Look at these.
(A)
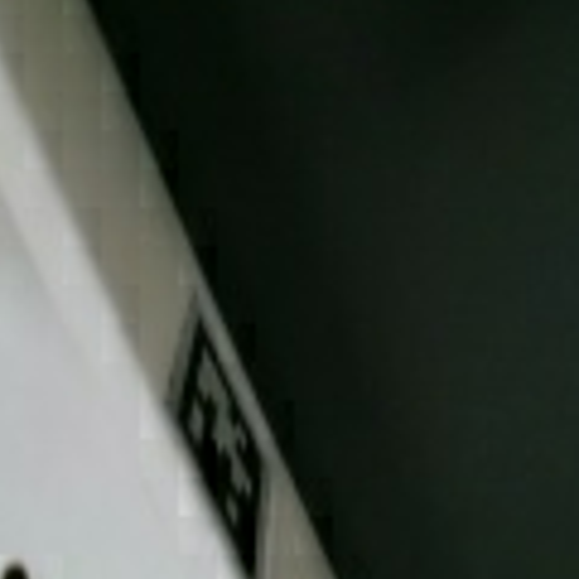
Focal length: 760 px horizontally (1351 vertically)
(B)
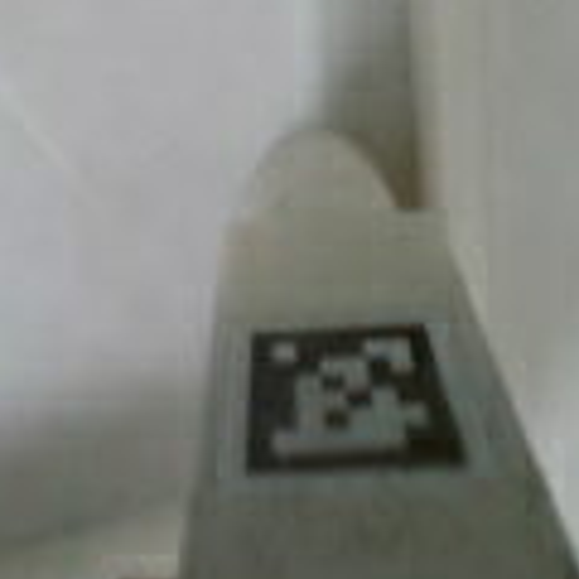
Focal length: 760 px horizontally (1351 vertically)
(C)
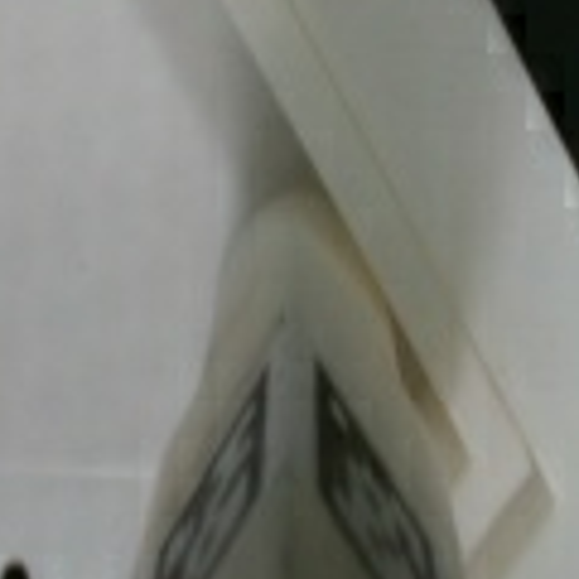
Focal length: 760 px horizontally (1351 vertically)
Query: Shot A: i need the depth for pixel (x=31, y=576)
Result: Pixel (x=31, y=576) sits about 5.9 in away.
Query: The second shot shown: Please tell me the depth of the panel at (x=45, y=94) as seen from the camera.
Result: Estimated at 5.1 in.
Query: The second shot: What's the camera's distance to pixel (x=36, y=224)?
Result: I'd say 5.3 in.
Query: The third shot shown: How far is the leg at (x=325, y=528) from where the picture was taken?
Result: It's roughly 2.8 in from the lens.
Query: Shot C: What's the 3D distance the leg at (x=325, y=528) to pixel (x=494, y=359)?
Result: It's about 2.0 in.
